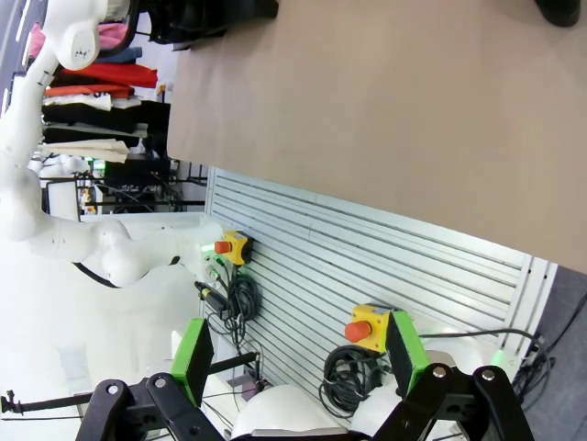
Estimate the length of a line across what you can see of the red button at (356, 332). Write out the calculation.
Physical span ≈ 4.8 cm
Edge pixels: (345, 332), (371, 332)
Apparent span = 371 − 345 = 26 px
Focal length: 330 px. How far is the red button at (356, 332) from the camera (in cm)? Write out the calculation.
Depth = focal length × physical span / apparent span = 330 × 4.8 / 26 = 60.9 cm
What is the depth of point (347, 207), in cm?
70.7
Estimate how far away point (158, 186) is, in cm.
329.7
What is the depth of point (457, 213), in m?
0.40
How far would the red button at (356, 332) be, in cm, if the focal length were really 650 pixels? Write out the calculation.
Depth = focal length × physical span / apparent span = 650 × 4.8 / 26 = 120.0 cm
